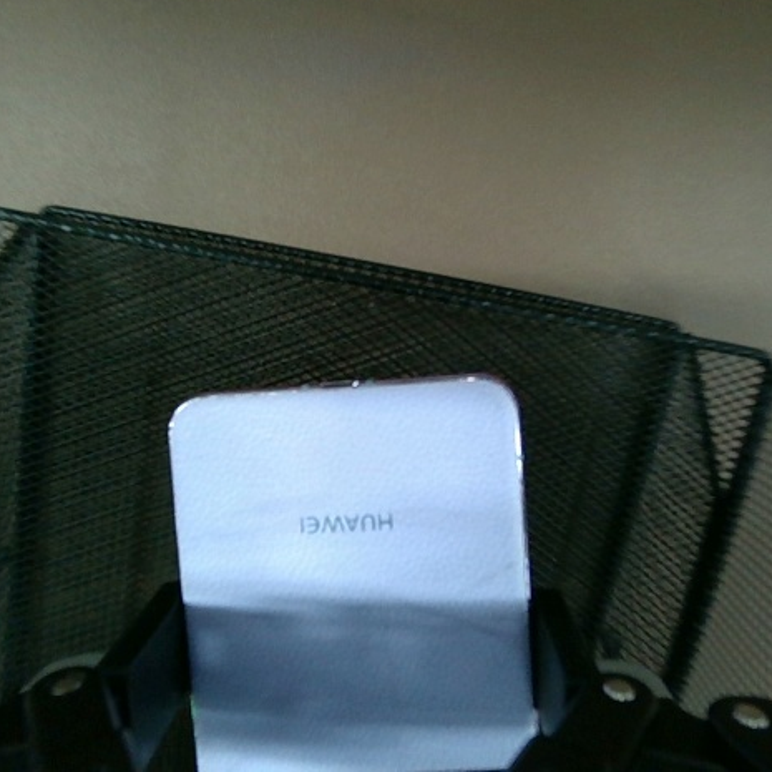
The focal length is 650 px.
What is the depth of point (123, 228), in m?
0.227
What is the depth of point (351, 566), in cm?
13.7
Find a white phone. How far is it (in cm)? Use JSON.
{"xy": [349, 515], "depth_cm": 13.7}
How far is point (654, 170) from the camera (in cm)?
23.8
